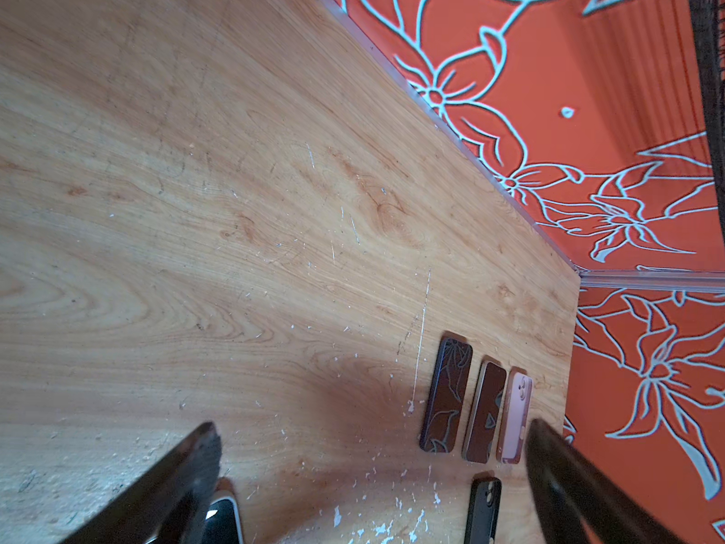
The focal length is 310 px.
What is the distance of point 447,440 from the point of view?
44.8 cm

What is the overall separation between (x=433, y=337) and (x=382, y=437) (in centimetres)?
14.1

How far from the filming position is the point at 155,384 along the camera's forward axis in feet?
0.792

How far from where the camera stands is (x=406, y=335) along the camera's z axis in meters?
0.406

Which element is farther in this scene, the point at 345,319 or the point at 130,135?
the point at 345,319

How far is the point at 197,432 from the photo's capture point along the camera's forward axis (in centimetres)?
8.7

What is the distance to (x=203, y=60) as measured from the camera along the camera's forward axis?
0.255 metres

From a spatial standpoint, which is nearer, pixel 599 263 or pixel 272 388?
pixel 272 388

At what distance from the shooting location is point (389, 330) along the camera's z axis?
388 millimetres

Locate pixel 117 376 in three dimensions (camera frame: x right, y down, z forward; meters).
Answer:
(-0.176, 0.070, 0.227)

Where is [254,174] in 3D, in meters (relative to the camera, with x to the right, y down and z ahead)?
(-0.099, -0.085, 0.283)

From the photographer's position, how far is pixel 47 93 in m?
0.201

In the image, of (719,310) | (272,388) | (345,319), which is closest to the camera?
(272,388)

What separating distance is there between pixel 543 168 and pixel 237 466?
578 millimetres

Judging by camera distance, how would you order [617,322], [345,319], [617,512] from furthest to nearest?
[617,322] > [345,319] > [617,512]

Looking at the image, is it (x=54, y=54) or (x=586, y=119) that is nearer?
(x=54, y=54)

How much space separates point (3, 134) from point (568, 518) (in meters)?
0.326

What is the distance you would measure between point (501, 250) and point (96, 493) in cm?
57.4

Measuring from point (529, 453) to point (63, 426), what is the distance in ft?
0.913

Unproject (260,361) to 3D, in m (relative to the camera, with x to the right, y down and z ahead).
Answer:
(-0.094, 0.077, 0.290)

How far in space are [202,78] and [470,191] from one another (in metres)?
0.391

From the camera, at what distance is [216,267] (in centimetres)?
26.5

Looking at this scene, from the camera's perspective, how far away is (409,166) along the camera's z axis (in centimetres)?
40.5
